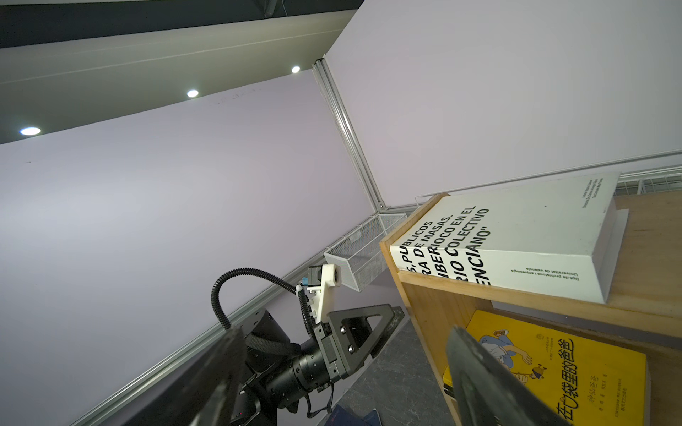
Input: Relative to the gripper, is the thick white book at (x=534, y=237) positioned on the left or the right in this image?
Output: right
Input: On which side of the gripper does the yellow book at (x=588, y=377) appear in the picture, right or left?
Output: right
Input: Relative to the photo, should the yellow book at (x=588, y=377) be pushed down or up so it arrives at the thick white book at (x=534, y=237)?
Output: up
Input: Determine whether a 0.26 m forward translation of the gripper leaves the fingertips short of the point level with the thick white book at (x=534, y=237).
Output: no
